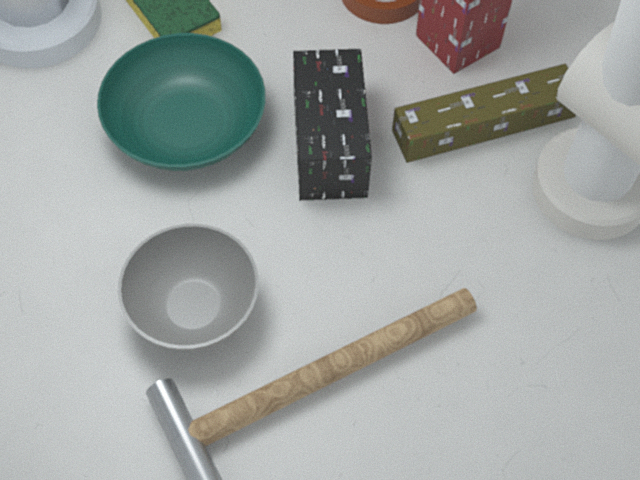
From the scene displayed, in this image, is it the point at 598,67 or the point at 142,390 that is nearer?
the point at 598,67

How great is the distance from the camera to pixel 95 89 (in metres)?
1.06

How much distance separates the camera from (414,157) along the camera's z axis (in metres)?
1.01

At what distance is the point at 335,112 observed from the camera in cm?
95.8

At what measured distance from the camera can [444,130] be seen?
98.8cm

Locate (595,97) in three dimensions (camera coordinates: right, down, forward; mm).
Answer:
(233, -121, 843)

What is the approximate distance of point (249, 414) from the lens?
858 mm

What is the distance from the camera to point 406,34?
3.616 feet

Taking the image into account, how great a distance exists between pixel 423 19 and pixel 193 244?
1.175 feet

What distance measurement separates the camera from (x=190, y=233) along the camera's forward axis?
3.048ft

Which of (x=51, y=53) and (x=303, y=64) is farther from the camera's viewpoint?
(x=51, y=53)

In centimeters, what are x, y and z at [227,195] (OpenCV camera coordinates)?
(-9.3, -4.5, 99.5)

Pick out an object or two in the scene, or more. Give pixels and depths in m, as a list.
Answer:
- hammer (290,385): 0.868 m

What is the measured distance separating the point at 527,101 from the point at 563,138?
0.175 feet

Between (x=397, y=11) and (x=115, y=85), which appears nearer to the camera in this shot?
(x=115, y=85)

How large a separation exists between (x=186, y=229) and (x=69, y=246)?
12.6 centimetres

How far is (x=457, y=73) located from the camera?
1076 millimetres

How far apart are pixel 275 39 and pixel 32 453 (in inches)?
20.07
